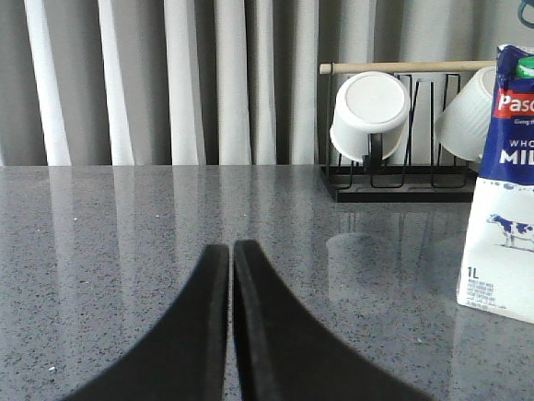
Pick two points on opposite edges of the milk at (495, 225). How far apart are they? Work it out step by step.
Actual size ~ 18.1 cm
Edge pixels: (495, 76), (495, 313)
Apparent size = 313 - 76 = 237 px
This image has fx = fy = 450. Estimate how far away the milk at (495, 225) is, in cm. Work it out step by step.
Depth = focal length * actual size / apparent size = 450 * 18.1 / 237 = 34.4 cm
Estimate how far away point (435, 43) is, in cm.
71.5
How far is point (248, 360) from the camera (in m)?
0.08
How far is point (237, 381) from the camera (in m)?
0.28
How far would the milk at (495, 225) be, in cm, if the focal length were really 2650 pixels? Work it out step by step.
Depth = focal length * actual size / apparent size = 2650 * 18.1 / 237 = 202.4 cm
